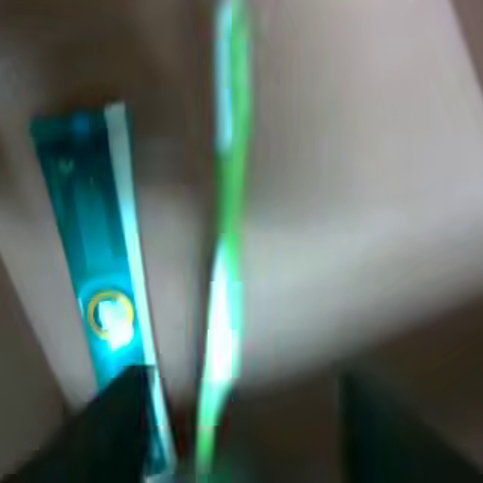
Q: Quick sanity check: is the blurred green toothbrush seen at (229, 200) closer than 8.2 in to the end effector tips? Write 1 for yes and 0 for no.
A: 1
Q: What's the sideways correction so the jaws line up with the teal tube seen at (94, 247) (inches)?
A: 1.8 left
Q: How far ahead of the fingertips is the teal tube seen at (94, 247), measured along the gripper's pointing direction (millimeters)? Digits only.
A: 68
